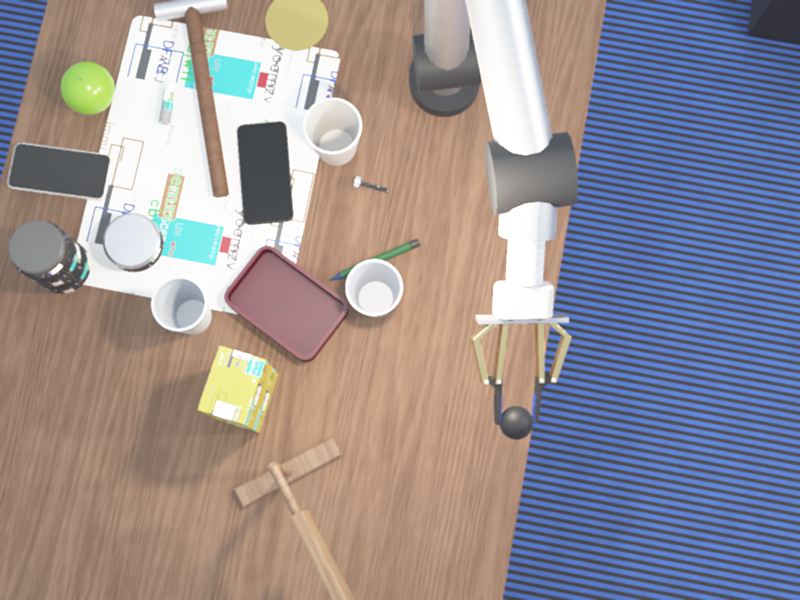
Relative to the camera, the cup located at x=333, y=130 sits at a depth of 1.79 m.
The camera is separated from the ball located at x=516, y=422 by 1.36 m.
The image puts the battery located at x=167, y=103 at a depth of 1.78 m.
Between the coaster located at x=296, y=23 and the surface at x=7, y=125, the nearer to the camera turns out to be the coaster located at x=296, y=23.
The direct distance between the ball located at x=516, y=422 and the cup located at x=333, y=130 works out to 0.63 m.
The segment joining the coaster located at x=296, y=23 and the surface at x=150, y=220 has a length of 0.38 m.
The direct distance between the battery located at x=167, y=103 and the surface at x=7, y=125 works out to 1.05 m.
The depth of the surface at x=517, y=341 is 1.74 m.
